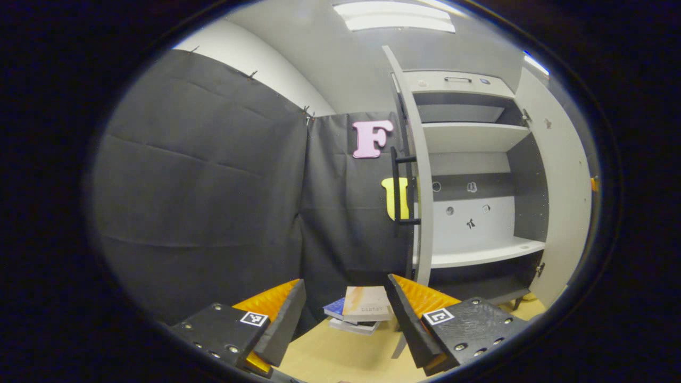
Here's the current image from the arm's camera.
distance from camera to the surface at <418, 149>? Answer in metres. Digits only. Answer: 0.216
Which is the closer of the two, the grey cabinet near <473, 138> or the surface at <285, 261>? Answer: grey cabinet near <473, 138>
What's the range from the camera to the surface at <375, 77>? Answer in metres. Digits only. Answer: 1.804
